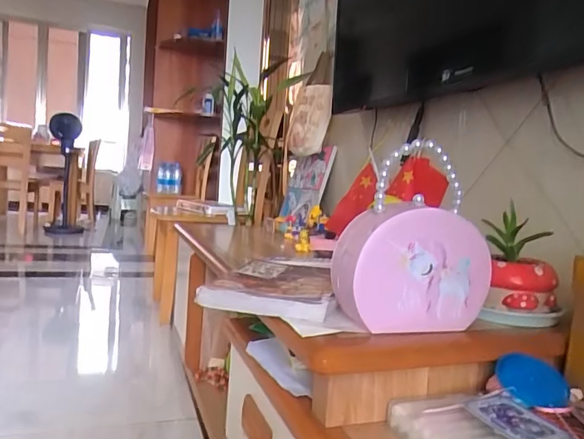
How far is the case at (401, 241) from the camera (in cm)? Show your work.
Endpoints: (413, 141), (413, 333)
Physical size ≈ 23.6 cm
Size in pixels = 333 - 141 = 192 px
Focal length ≈ 490 px
Depth = focal length × physical size / size in pixels = 490 × 23.6 / 192 = 60.2 cm
